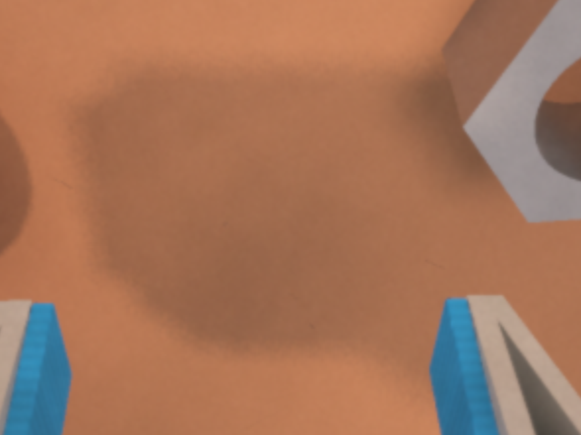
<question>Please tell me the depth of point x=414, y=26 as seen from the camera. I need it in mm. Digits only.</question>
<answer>133</answer>
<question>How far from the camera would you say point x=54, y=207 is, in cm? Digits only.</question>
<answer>15.6</answer>
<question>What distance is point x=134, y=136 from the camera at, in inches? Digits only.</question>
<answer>5.7</answer>
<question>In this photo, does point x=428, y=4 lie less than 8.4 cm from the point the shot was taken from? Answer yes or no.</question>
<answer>No</answer>
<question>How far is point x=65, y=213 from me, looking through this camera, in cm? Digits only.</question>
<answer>15.7</answer>
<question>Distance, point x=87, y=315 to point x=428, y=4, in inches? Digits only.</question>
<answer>3.7</answer>
